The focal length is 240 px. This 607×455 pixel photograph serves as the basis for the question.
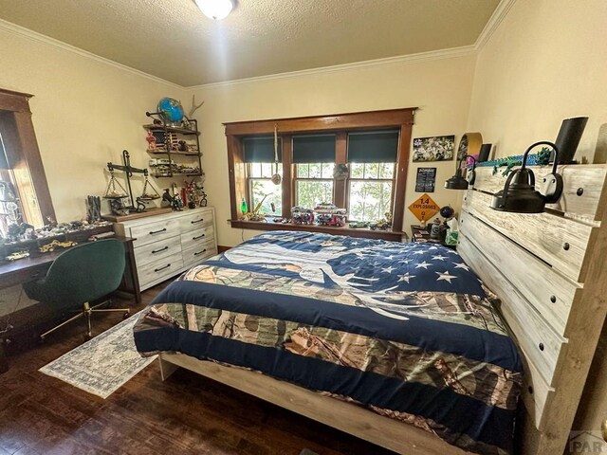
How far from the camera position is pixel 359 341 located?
1.11 metres

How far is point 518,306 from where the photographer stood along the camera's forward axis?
42.9 inches

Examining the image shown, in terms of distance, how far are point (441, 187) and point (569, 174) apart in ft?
6.82

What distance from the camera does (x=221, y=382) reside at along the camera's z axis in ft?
5.00

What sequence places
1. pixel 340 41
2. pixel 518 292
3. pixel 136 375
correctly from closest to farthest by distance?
pixel 518 292 → pixel 136 375 → pixel 340 41

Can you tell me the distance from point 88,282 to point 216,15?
2363 mm

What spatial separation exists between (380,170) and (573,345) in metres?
2.66

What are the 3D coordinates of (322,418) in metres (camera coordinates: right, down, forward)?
(0.10, 1.00, 1.25)

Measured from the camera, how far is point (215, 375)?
148cm

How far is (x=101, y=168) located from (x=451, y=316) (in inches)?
143

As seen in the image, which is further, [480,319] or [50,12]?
[50,12]

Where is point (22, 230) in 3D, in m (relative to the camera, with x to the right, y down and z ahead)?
(-2.48, 0.03, 2.12)

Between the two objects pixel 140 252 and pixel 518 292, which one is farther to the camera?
pixel 140 252

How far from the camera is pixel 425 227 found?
114 inches

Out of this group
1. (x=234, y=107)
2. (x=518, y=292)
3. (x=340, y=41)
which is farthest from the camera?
(x=234, y=107)

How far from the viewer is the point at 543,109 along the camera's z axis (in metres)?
1.33

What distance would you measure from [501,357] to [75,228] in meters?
3.40

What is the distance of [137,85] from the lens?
306cm

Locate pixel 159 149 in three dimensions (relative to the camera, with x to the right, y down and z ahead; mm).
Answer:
(-1978, -1077, 3305)

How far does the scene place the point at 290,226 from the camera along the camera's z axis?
11.4ft

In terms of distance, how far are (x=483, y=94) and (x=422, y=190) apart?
1.05 m

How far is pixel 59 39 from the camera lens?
227cm
